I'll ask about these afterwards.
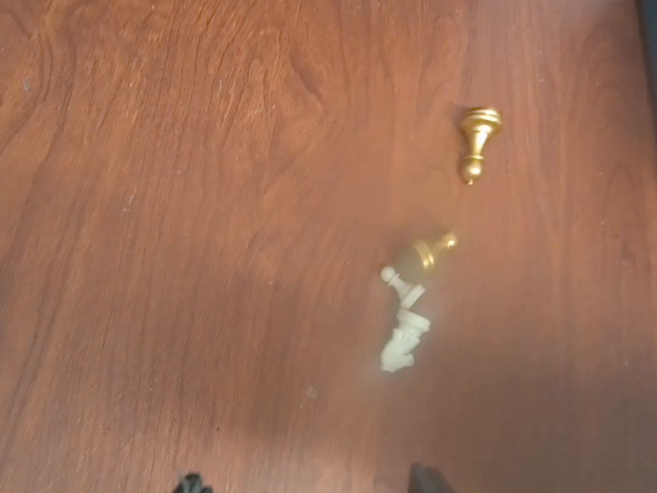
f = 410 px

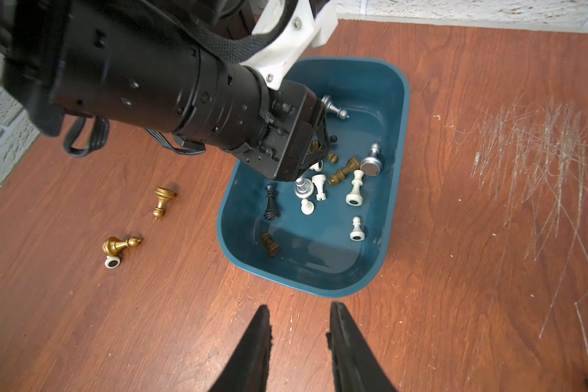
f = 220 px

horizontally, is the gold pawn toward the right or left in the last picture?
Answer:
Left
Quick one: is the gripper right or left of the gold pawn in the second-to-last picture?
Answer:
Left
